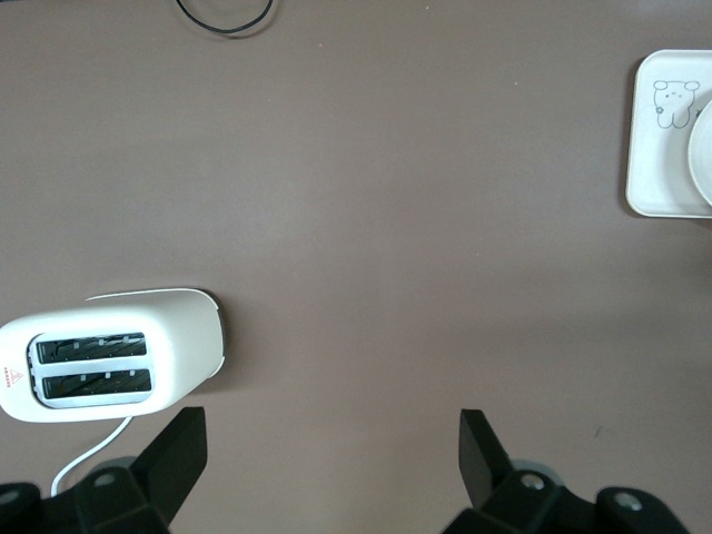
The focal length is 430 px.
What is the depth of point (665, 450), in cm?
62.1
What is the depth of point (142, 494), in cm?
10.8
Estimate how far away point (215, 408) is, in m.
0.64
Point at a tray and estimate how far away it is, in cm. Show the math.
Position in the image: (673, 80)
Opposite edges: (669, 50), (669, 216)
Span in pixels = 216 − 50 = 166 px
Physical span ≈ 22.2 cm
Depth = focal length × physical span ÷ span in pixels = 430 × 22.2 ÷ 166 = 57.5 cm
